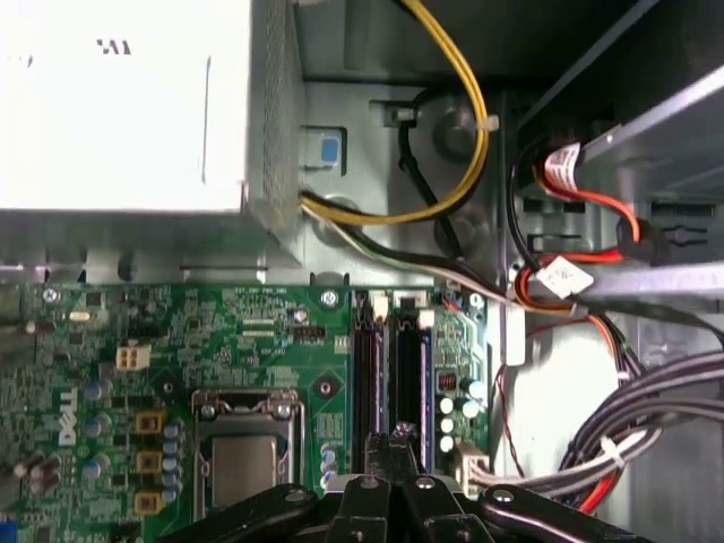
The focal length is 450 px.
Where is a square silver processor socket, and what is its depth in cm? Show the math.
Location: (244, 458)
Edge pixels: (212, 471), (276, 471)
Size in pixels = 276 - 212 = 64 px
Physical size ~ 3.0 cm
Distance = focal length * physical size / size in pixels = 450 * 3.0 / 64 = 21.1 cm
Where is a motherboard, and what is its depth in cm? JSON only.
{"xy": [160, 404], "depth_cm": 21.3}
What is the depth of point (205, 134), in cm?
7.9
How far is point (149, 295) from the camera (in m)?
0.21
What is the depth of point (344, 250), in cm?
23.2
